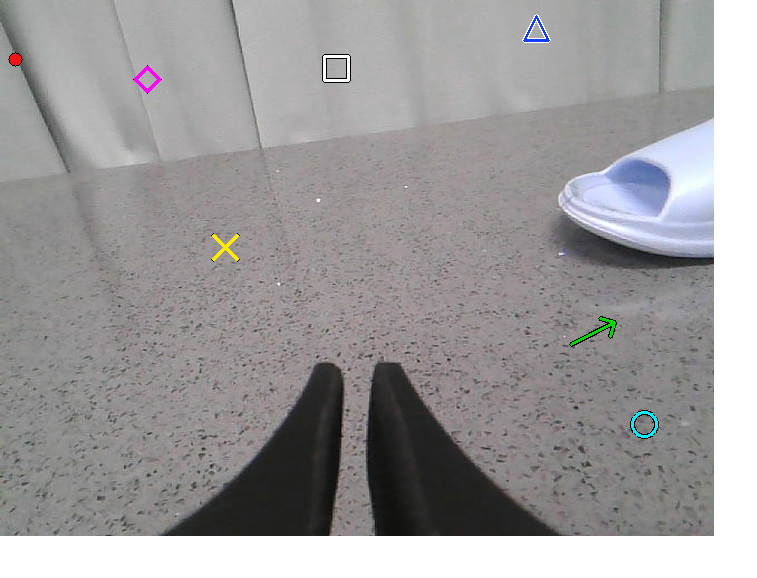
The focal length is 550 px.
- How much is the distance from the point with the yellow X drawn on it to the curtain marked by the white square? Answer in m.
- around 0.280 metres
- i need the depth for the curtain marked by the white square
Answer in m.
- around 0.586 metres
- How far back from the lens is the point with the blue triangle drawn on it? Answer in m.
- around 0.568 metres
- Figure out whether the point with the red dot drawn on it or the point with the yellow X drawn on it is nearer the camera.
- the point with the yellow X drawn on it
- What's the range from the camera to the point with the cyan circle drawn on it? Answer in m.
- around 0.198 metres
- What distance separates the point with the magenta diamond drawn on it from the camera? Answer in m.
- around 0.594 metres
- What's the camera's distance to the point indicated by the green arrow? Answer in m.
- around 0.253 metres
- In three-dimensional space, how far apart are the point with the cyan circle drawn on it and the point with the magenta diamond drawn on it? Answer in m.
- around 0.568 metres
